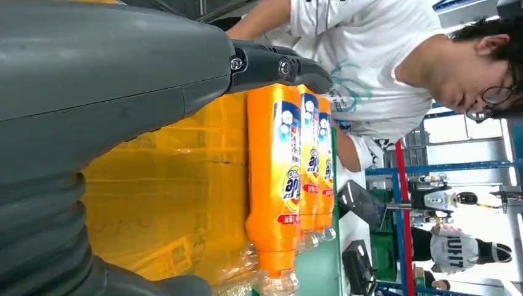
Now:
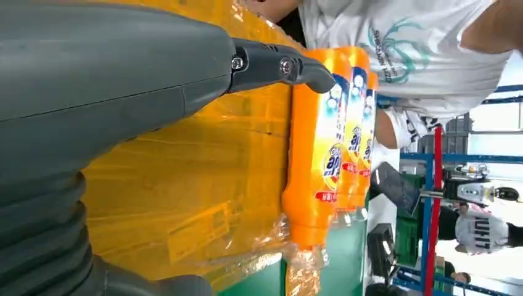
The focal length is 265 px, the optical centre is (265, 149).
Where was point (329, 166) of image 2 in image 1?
[287, 189]
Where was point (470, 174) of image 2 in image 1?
[433, 183]
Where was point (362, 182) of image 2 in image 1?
[326, 201]
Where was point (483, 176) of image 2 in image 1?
[444, 183]
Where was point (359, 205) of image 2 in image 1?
[327, 225]
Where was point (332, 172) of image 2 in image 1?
[292, 195]
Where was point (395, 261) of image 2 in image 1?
[372, 277]
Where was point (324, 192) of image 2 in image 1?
[285, 215]
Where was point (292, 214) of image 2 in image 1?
[256, 241]
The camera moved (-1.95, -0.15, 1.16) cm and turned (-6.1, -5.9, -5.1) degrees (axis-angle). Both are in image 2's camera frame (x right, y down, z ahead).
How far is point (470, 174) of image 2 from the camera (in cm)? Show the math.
Match in image 1: (433, 183)
Lens distortion: small
With the camera's turn undone = (433, 183) rotated by (6.1, 5.9, 5.1) degrees = (469, 173)
Shift in x = 469 - 470 = -1 px, too small to triangulate
Depth ~ 411.3 cm
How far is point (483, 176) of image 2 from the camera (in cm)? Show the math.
Match in image 1: (444, 183)
Lens distortion: small
With the camera's turn undone = (444, 183) rotated by (6.1, 5.9, 5.1) degrees = (482, 174)
Shift in y = 174 - 176 = -2 px, too small to triangulate
Depth ~ 402.1 cm
